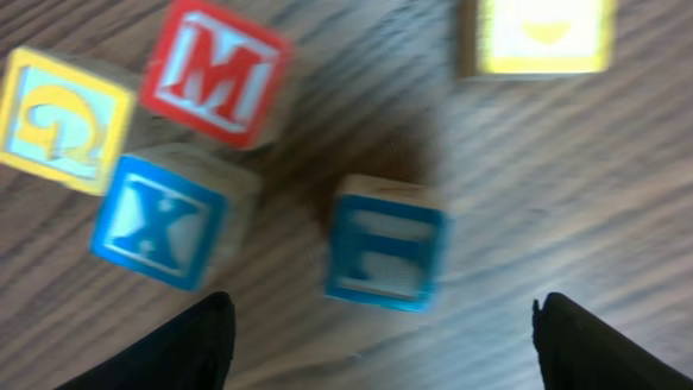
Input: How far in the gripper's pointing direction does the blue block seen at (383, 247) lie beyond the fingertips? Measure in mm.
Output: 14
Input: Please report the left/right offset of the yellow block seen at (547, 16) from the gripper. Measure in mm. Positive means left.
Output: -42
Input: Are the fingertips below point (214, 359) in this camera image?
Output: No
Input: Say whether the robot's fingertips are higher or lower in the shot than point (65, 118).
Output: Lower
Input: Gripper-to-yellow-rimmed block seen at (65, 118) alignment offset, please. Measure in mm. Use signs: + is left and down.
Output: 80, -43
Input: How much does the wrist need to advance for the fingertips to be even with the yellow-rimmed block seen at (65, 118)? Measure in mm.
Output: 23
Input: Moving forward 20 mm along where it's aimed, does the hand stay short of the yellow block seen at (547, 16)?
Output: Yes
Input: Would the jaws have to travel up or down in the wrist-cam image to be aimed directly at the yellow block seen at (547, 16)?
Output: up
